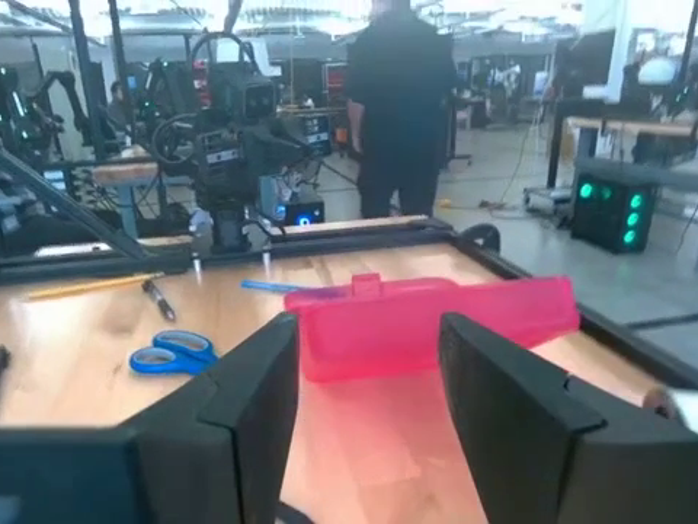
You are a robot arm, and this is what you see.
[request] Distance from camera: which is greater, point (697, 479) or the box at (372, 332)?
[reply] The more distant is the box at (372, 332).
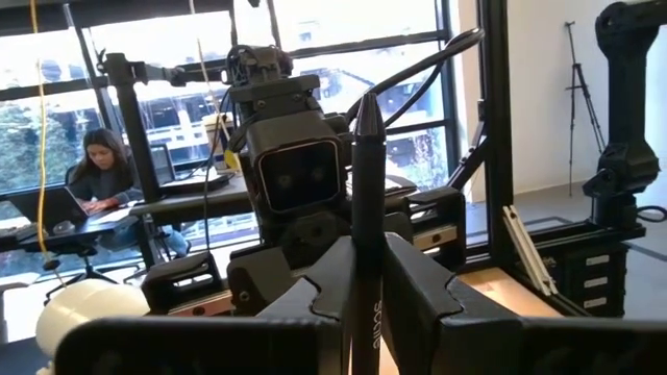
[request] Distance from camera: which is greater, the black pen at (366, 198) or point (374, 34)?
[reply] The more distant is point (374, 34).
